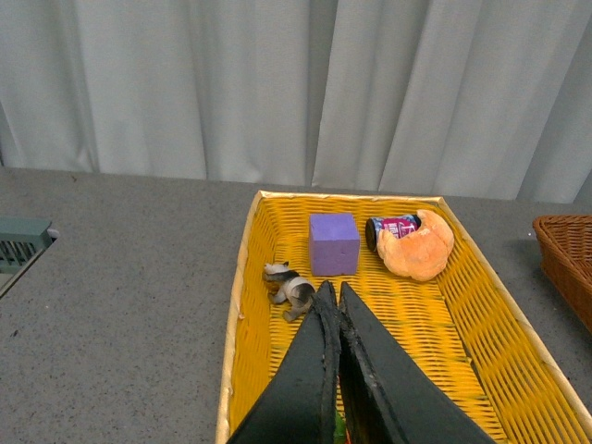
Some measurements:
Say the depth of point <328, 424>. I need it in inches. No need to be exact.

2 in.

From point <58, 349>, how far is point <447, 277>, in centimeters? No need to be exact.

46 cm.

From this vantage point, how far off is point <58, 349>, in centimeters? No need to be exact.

38 cm.

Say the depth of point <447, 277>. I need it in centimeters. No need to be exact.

47 cm.

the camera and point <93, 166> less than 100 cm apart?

Yes.

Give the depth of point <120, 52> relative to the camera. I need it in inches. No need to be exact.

22 in.

